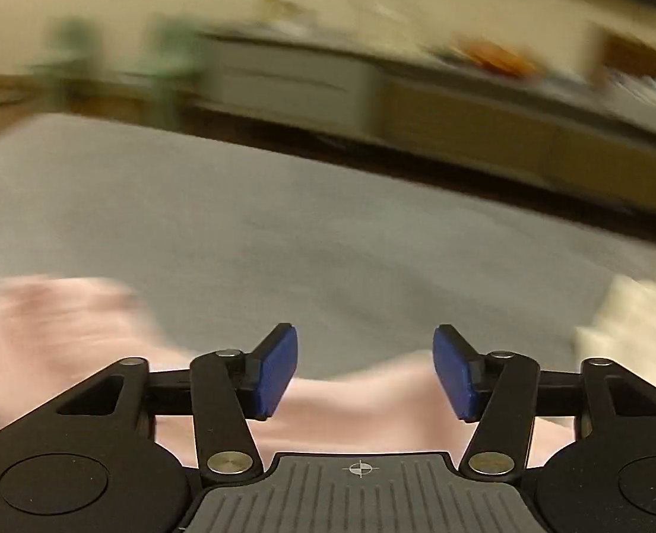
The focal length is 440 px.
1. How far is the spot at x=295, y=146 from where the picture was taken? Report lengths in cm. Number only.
152
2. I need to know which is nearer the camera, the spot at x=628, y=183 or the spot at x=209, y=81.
spot at x=628, y=183
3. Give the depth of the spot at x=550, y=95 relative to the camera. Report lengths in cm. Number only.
105
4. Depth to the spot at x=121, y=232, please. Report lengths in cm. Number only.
35
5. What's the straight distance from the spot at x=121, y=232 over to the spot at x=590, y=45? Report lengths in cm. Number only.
155
